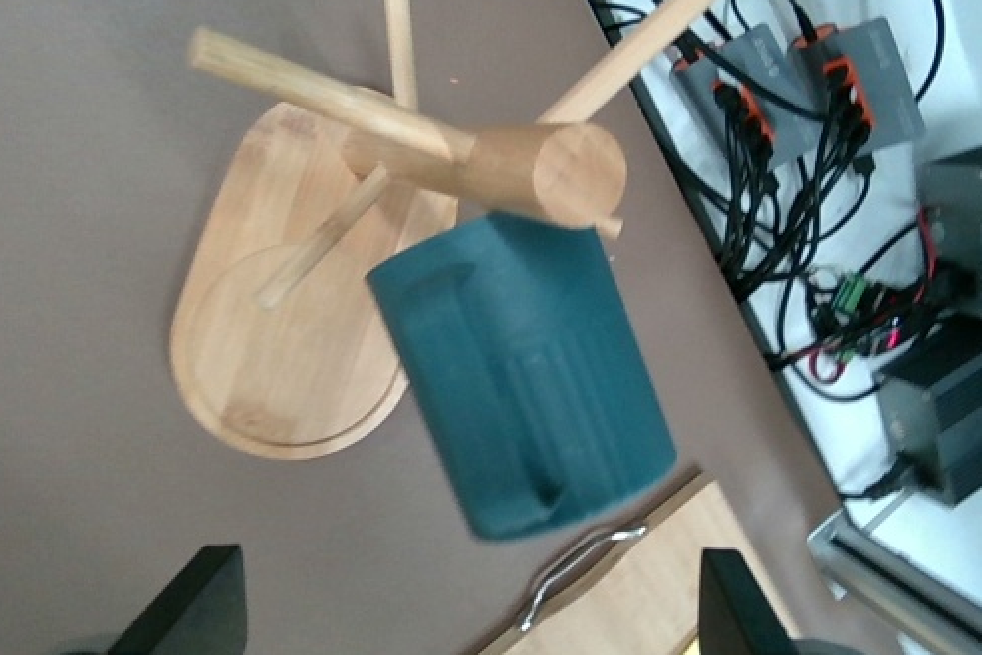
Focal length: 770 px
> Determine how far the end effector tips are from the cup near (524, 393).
0.068 metres
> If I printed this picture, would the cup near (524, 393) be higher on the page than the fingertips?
yes
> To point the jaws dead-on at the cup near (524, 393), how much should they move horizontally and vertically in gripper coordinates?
right by 0.011 metres and up by 0.031 metres
